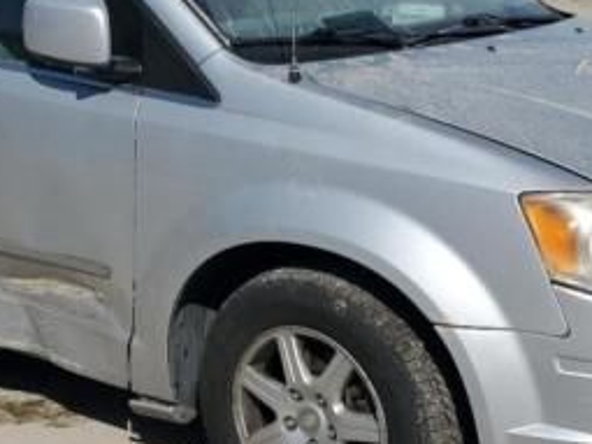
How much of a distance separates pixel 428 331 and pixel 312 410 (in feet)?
1.31

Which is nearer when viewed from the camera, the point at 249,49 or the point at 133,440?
the point at 249,49

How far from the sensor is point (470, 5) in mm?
4255

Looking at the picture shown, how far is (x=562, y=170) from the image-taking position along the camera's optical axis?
118 inches

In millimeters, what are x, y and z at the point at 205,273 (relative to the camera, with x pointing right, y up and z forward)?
(-237, -133, 3437)

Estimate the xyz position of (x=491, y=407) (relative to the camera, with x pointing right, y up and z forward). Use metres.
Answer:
(0.44, -0.42, 3.03)

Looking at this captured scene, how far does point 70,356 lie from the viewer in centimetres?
378

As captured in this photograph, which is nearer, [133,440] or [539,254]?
[539,254]

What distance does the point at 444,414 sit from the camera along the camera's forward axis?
123 inches

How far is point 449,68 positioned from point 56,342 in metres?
1.36

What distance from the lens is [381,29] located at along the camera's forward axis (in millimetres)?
3795

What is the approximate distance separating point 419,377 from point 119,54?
3.82 feet

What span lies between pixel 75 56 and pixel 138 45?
0.18m

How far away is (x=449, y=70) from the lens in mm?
3509

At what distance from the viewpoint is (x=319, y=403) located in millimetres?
3312

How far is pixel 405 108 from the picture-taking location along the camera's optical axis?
10.5ft

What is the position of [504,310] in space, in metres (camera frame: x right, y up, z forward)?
(0.47, -0.20, 2.99)

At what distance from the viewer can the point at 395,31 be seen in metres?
3.81

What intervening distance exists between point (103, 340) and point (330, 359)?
2.41ft

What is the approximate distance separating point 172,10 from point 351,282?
864mm

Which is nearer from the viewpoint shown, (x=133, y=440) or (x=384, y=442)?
(x=384, y=442)
